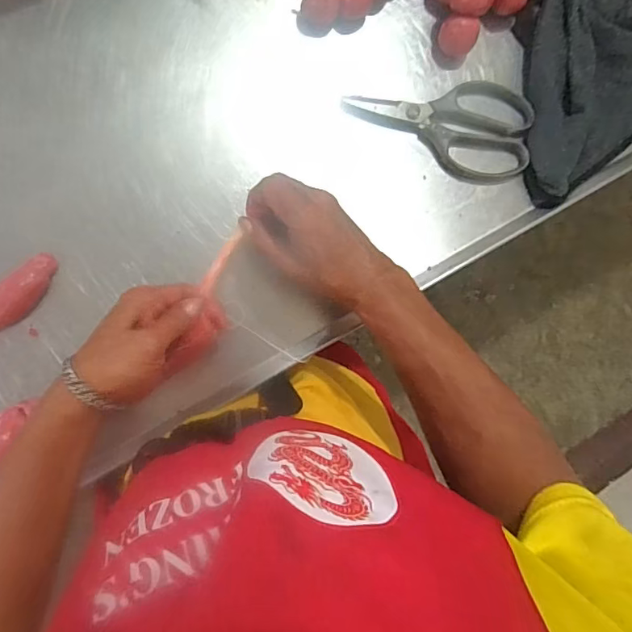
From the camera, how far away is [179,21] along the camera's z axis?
459 millimetres

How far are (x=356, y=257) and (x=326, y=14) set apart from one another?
0.26 metres

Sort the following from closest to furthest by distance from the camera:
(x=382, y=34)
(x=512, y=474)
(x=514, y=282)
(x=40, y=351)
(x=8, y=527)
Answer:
(x=8, y=527) < (x=512, y=474) < (x=40, y=351) < (x=382, y=34) < (x=514, y=282)

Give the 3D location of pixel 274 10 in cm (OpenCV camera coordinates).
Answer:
(-4.4, -30.6, 47.5)

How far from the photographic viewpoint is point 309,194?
0.38 metres

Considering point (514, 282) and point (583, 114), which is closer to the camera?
point (583, 114)

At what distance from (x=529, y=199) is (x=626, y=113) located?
0.13 metres

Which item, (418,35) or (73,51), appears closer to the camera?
(73,51)

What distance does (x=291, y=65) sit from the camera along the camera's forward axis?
0.48 meters

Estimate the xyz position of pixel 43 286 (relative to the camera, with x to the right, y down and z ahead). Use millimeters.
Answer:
(-257, -29, 437)

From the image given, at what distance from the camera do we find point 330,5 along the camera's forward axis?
0.47m

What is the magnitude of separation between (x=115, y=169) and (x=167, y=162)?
51 millimetres

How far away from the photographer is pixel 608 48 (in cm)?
51.3

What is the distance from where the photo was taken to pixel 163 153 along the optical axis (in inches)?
18.17

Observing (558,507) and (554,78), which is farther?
(554,78)

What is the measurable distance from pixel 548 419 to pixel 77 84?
1382 millimetres

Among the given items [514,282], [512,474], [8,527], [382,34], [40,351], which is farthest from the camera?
[514,282]

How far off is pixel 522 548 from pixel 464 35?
17.65 inches

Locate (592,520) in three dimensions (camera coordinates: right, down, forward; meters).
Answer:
(0.168, 0.124, 0.331)

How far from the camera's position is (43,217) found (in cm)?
43.8

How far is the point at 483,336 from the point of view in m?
1.39

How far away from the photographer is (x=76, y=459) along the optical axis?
33.8cm

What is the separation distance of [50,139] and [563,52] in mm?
505
